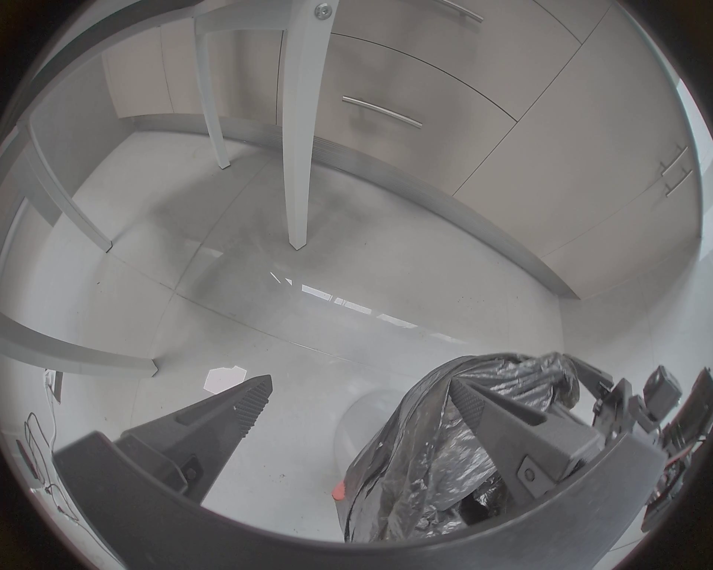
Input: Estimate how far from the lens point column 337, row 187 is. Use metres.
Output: 0.470 metres
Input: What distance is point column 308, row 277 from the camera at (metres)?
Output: 0.363 metres
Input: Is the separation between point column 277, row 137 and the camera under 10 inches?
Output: nope
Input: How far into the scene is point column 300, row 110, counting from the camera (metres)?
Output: 0.140 metres
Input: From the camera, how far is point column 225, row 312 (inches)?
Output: 11.7 inches
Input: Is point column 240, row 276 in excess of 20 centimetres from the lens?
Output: yep
